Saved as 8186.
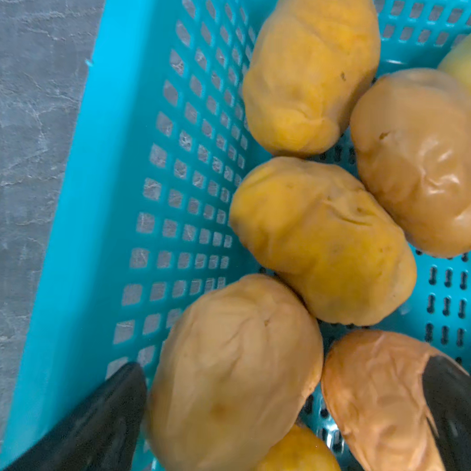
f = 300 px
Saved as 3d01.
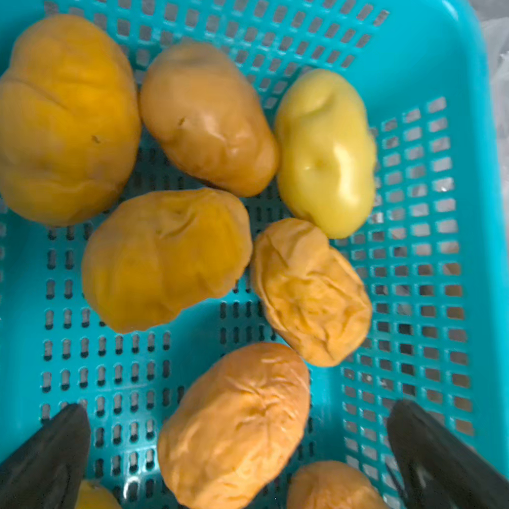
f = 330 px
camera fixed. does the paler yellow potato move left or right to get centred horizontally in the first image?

left

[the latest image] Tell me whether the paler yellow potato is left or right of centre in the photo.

left

